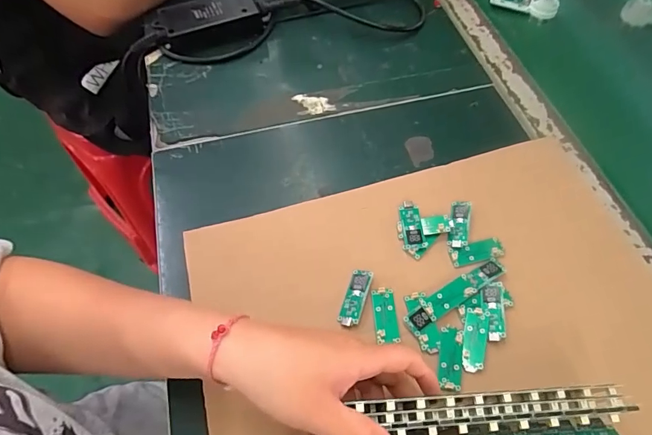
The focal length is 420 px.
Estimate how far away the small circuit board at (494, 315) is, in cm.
35.1
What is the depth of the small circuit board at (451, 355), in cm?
33.1
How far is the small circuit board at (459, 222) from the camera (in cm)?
39.5
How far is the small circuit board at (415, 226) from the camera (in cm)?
39.4
